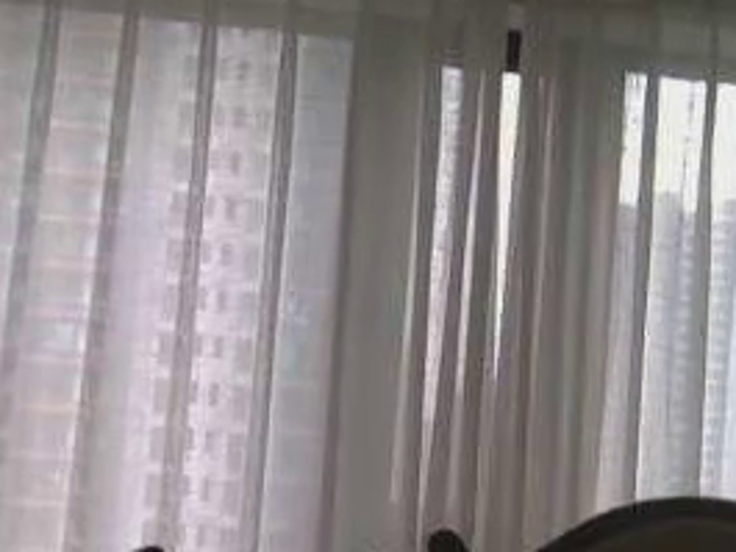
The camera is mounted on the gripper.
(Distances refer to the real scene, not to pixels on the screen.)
Measure how far the point at (481,367) and the point at (615,392) are from each other.
approx 0.35 m
depth from camera for the point at (129,287)
Estimated at 2.60 m.
Out of the point at (4,489) and the point at (529,51), which is closer in?
The point at (4,489) is nearer.
please estimate depth for the point at (243,217)
Roughly 2.69 m.
From this vantage point, how far off is the point at (623,42)?
The point at (623,42) sits about 3.01 m away.
Depth estimate for the point at (615,392), please.
Close to 2.83 m.
How long would a straight line from the point at (243,217) to the point at (129,287) be?
About 0.32 m.
Say the depth of the point at (481,367).
Its depth is about 2.75 m.
